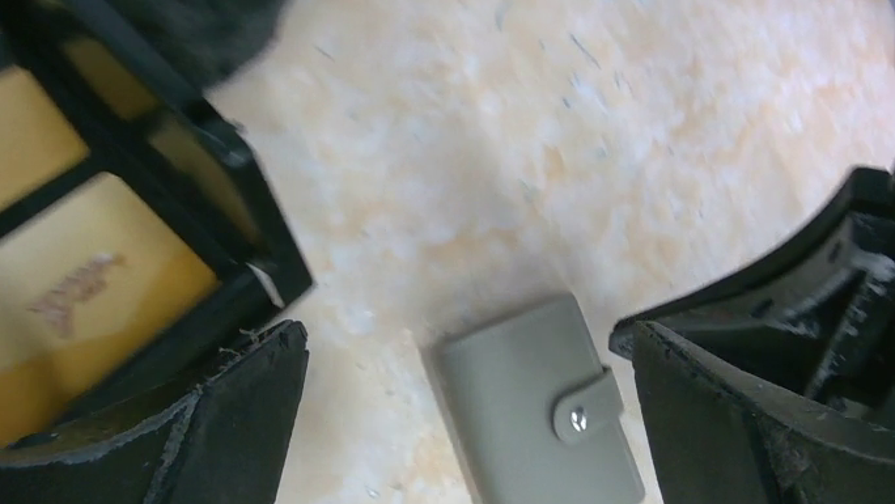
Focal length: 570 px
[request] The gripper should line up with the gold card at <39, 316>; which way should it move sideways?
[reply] left
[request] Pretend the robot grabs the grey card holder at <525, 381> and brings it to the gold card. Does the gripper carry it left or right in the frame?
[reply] left
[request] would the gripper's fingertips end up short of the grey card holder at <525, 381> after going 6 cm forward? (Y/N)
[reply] N
